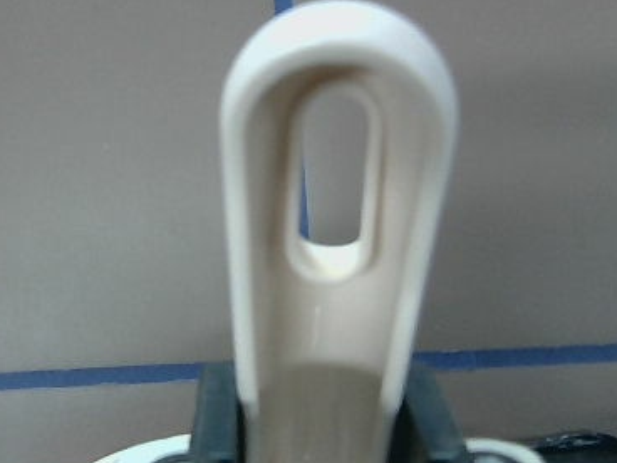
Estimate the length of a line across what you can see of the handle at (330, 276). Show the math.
Physical span ~ 3.2 cm
Endpoints: (229, 267), (423, 286)
Span in the image = sqrt((423 - 229)**2 + (286 - 267)**2) = 195 px
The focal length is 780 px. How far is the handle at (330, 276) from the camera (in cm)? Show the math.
Depth = focal length * physical span / span in the image = 780 * 3.2 / 195 = 12.8 cm
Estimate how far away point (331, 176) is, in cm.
40.4
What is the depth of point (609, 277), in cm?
39.5
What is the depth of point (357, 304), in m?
0.14
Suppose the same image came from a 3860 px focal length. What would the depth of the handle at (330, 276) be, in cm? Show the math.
Depth = focal length * physical span / span in the image = 3860 * 3.2 / 195 = 63.3 cm
